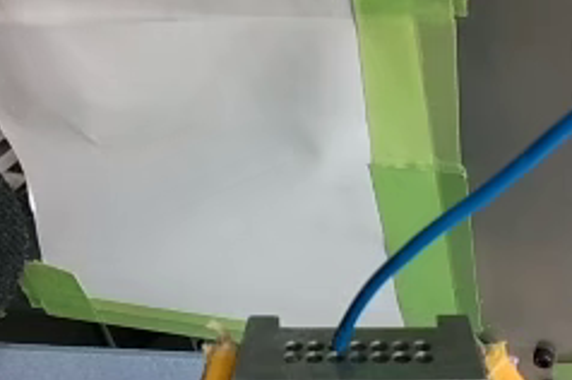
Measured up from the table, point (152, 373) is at 2 centimeters.
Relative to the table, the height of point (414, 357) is 17 centimeters.
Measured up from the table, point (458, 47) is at 0 centimeters.
